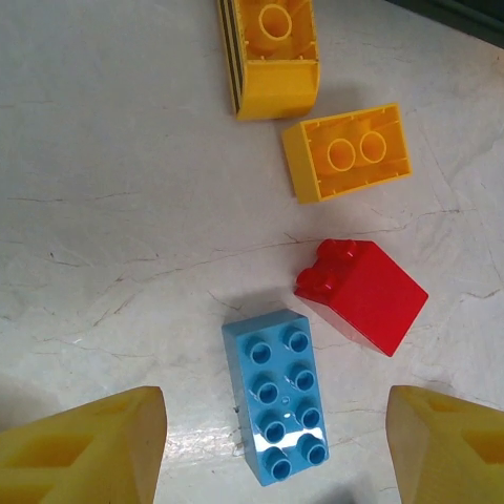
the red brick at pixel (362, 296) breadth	3 centimetres
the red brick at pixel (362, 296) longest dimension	5 centimetres
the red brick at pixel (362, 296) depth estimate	16 centimetres
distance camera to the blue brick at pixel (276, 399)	16 centimetres
